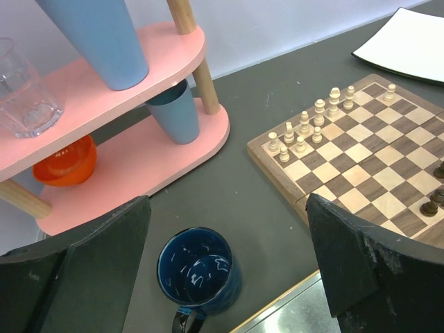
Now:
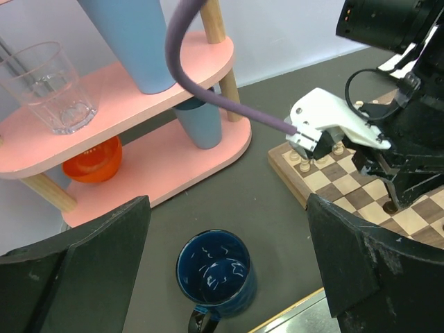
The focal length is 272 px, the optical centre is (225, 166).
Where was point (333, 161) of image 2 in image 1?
[312, 149]
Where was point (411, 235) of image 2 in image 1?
[390, 219]
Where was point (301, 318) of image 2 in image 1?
[286, 310]
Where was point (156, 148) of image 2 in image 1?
[132, 145]
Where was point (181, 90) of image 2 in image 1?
[152, 84]
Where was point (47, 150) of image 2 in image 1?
[10, 156]
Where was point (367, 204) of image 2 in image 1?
[347, 191]
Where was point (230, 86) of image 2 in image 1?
[205, 78]
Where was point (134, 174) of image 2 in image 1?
[111, 174]
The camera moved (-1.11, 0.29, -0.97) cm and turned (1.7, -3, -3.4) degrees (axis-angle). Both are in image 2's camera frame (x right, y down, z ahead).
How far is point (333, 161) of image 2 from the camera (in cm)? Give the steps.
Match in image 1: (312, 149)
Lens distortion: small
Corrected for the turn = (312, 149) rotated by (-1.7, 3, 3.4) degrees = (329, 163)
Parallax in x = 329 − 333 = -4 px, too small to triangulate
Depth ≈ 43.8 cm
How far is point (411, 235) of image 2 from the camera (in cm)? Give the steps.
Match in image 1: (390, 219)
Lens distortion: small
Corrected for the turn = (390, 219) rotated by (-1.7, 3, 3.4) degrees = (408, 240)
Parallax in y = 240 − 235 = 5 px, too small to triangulate
Depth ≈ 34.0 cm
